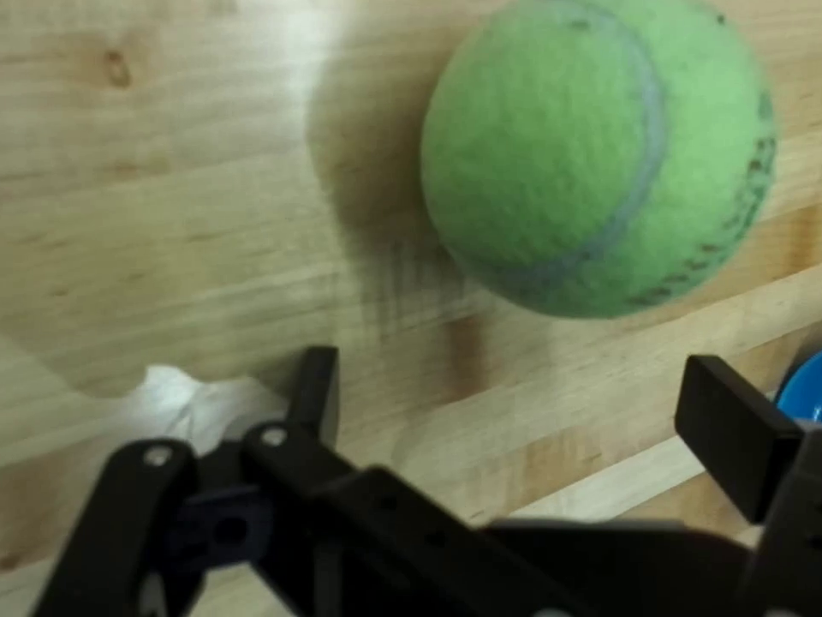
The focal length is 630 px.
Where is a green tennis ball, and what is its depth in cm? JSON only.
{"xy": [598, 158], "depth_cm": 9.3}
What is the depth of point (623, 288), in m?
0.106
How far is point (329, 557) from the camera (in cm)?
9.3
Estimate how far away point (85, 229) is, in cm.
12.4
